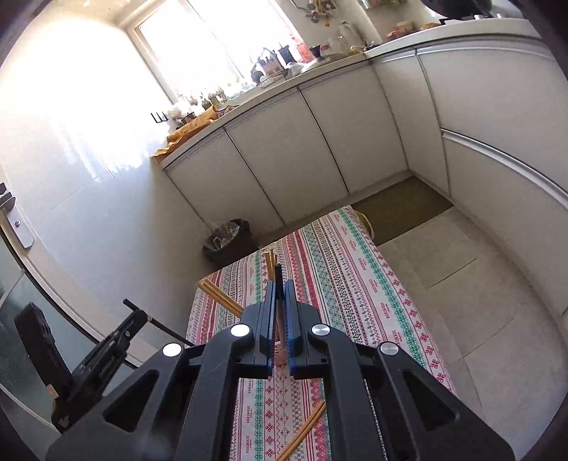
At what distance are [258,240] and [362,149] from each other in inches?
31.07

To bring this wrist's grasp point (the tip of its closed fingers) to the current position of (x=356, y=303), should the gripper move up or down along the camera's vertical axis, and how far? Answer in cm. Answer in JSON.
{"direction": "down", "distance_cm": 10.9}

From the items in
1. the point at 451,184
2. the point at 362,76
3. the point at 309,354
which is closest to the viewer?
the point at 309,354

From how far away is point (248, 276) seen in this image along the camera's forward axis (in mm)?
677

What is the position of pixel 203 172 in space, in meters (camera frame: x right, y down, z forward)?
(-0.397, -0.324, 1.061)

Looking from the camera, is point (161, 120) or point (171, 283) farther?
point (161, 120)

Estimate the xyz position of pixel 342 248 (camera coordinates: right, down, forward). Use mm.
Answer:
(168, 36, 573)

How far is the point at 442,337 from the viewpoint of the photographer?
48.6cm

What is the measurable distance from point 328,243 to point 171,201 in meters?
0.814

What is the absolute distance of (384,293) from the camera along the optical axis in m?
0.410

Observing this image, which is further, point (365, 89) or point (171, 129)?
point (171, 129)

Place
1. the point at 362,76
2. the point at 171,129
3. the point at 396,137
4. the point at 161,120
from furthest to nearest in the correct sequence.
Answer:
the point at 171,129 > the point at 161,120 > the point at 396,137 > the point at 362,76

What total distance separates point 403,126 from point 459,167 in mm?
404

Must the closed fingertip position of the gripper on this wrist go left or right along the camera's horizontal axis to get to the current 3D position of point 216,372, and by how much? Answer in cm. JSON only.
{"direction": "left", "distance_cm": 1.9}

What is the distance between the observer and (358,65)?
0.766 meters

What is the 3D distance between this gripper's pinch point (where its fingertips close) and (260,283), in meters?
0.511

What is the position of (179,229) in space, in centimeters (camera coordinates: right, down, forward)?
(-48.9, -2.4, 98.4)

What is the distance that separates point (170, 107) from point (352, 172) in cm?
141.0

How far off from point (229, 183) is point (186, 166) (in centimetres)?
25.0

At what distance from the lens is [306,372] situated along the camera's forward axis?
0.062 meters

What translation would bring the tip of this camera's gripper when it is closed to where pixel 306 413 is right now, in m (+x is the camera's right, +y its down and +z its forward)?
(0.045, 0.282, 0.162)

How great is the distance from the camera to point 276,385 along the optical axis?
1.200 feet

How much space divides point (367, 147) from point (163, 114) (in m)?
1.340

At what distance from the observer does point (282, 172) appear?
42.69 inches

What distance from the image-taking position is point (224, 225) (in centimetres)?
117.0

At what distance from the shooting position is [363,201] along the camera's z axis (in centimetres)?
120.6

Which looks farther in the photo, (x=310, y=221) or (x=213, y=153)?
(x=310, y=221)
